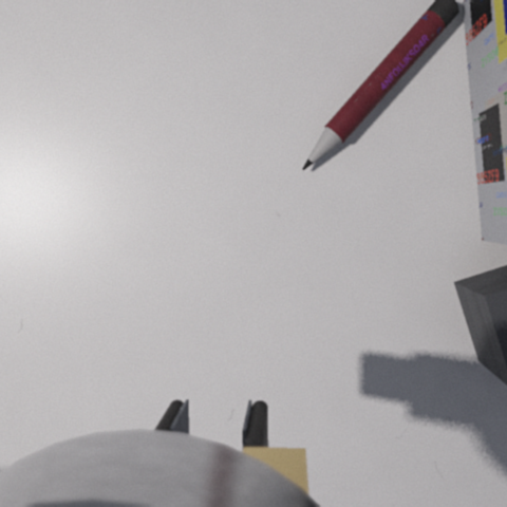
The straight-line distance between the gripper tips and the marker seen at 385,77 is 17.2 centimetres.
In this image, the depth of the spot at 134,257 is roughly 26.0 centimetres.
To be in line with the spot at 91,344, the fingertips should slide 8.2 centimetres to the left.
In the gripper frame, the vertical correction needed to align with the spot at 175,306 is 2.3 centimetres up.
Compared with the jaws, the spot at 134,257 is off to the left.
